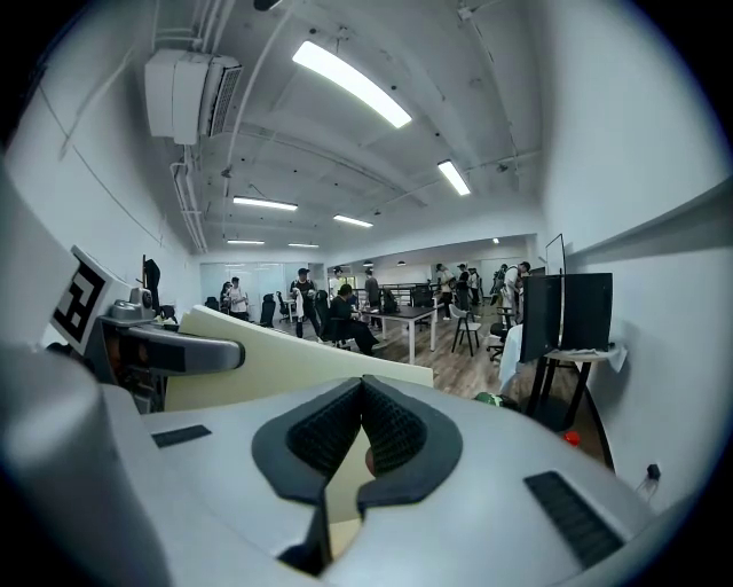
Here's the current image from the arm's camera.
Prompt: What's the z-distance of the surface at (370, 198) from the camera? [feet] Use a full sentence.
Response: From the lens, the surface at (370, 198) is about 14.6 feet away.

Prompt: What's the z-distance of the surface at (376, 220) from the camera? [feet] Use a full sentence.
Response: The surface at (376, 220) sits 18.8 feet from the camera.

Prompt: What depth does the camera see the surface at (519, 227) at? [feet] Use a full sentence.
Response: The z-distance from the camera to the surface at (519, 227) is 9.6 feet.

